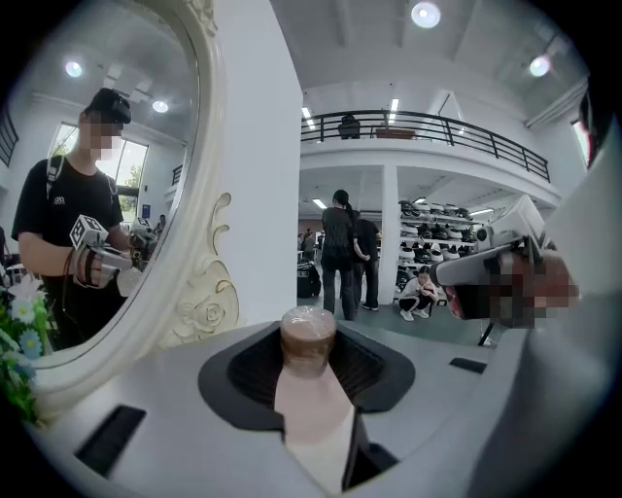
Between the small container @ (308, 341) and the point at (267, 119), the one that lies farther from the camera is the point at (267, 119).
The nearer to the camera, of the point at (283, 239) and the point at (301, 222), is the point at (283, 239).
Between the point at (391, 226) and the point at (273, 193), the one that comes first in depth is the point at (273, 193).
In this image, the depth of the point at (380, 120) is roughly 2.21 meters.
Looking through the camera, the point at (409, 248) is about 2.26 meters away.
